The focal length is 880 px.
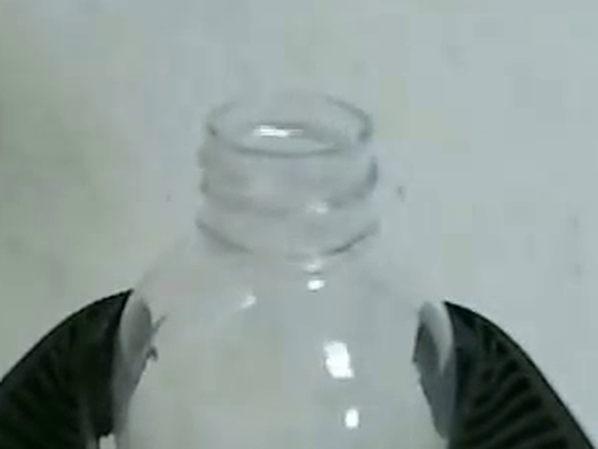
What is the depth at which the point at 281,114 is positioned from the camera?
221 millimetres

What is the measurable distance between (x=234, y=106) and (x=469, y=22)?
6.5 centimetres

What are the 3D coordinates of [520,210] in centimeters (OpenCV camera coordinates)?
(5.8, -0.4, 23.0)

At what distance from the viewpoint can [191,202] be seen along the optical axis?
21.9 cm

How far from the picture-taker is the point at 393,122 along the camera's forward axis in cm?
22.6

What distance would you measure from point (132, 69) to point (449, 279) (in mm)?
96

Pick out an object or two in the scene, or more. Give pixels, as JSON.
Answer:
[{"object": "clear bottle", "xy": [281, 412]}]

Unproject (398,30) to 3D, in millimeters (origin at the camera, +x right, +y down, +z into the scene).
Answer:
(26, -50, 227)

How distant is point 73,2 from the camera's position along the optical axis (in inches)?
8.48

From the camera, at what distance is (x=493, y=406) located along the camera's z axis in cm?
11.2

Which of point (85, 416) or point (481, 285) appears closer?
point (85, 416)

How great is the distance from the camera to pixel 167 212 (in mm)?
218

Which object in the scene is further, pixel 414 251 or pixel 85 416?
pixel 414 251

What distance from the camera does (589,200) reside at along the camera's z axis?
0.233m

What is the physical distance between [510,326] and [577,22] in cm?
8.2

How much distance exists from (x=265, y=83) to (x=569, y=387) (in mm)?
112

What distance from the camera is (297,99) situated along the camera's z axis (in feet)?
0.727
